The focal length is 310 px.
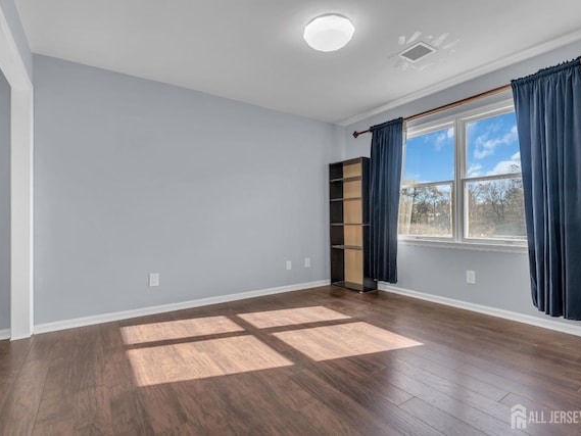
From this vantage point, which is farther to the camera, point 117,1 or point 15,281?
point 15,281

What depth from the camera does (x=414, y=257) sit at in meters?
3.80

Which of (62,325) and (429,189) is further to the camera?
(429,189)

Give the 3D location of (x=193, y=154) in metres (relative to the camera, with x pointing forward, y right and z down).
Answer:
(3.49, -1.09, -0.71)

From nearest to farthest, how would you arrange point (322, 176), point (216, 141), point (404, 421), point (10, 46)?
point (404, 421) < point (10, 46) < point (216, 141) < point (322, 176)

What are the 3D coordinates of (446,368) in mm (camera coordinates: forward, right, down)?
(2003, 1012, 972)

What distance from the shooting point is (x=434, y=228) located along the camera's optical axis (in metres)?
3.64

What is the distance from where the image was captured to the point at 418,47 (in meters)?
2.65

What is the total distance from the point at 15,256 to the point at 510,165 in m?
4.42

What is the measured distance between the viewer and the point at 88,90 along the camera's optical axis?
2932mm

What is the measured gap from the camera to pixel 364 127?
14.6ft

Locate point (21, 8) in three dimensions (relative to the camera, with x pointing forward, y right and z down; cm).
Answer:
(216, -186, -145)

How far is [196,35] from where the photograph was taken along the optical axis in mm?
2469

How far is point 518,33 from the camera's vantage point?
245 cm

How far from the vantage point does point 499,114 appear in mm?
3028

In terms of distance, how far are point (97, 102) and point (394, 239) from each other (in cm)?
353

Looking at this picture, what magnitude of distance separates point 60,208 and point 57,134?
67cm

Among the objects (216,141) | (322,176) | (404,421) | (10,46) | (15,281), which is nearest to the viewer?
(404,421)

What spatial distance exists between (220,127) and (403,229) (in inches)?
103

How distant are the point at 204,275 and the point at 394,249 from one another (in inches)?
90.7

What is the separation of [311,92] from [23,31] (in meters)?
2.59

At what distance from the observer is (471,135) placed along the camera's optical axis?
3269 millimetres

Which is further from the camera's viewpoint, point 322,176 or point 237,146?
point 322,176
